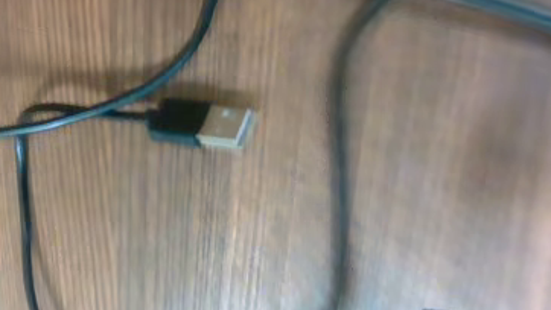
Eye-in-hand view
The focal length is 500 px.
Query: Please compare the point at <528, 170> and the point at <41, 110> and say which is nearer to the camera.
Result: Going with the point at <528, 170>.
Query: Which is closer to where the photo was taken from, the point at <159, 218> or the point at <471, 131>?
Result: The point at <471, 131> is the nearer one.
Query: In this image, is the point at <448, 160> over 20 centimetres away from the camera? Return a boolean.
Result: False
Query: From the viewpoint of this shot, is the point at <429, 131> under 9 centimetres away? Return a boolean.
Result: False
